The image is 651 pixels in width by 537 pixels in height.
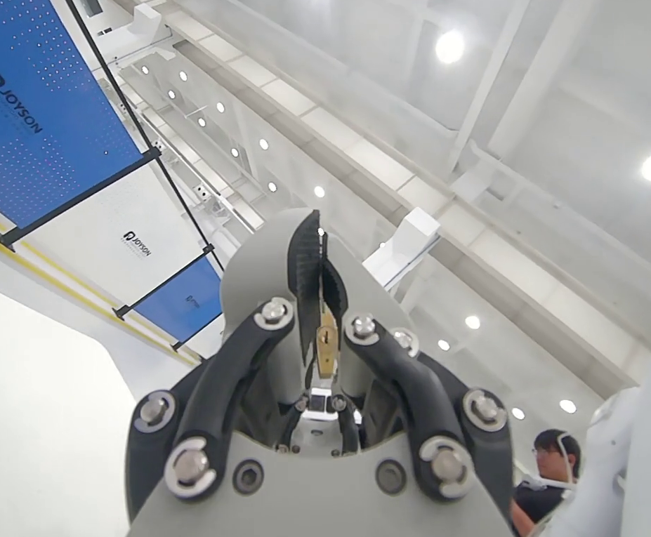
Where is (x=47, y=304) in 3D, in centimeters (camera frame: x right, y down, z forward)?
(-180.7, 23.6, 215.5)

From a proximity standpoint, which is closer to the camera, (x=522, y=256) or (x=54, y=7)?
(x=54, y=7)

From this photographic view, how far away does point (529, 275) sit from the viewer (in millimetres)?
5078

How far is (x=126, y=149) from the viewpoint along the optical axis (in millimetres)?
2302

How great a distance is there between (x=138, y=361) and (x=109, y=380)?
2811 millimetres

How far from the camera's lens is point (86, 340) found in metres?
0.661

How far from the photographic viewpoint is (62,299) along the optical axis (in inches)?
94.81

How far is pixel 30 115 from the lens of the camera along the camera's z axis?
5.728 feet

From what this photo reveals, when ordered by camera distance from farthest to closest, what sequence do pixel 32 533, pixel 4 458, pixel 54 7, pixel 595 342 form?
pixel 595 342, pixel 54 7, pixel 4 458, pixel 32 533

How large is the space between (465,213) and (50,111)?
17.299 feet

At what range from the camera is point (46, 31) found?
5.015 ft

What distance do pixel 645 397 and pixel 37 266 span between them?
10.220 ft

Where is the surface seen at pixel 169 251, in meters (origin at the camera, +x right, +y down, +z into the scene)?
(-1.565, -0.169, 3.371)

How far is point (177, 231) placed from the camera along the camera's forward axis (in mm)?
3228

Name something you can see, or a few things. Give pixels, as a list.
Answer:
- key (326, 343)

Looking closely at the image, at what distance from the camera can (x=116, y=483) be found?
443 mm

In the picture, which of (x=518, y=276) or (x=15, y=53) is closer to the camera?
(x=15, y=53)

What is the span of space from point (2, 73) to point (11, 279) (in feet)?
3.740
